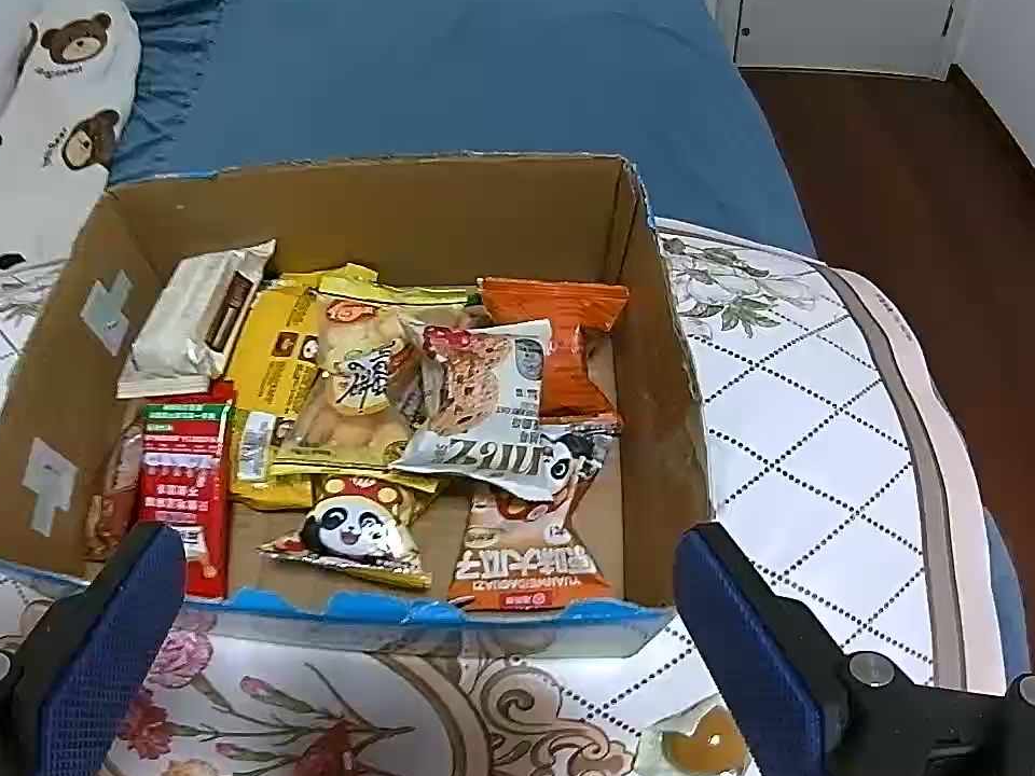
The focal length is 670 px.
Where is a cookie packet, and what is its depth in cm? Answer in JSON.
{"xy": [356, 526], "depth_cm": 31.0}
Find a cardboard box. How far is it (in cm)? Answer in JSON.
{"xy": [458, 219], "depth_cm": 38.7}
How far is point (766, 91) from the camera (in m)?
1.598
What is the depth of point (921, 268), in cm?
121.8
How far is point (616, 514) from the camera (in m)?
0.336
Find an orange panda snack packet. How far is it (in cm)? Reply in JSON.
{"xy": [578, 307], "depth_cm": 35.6}
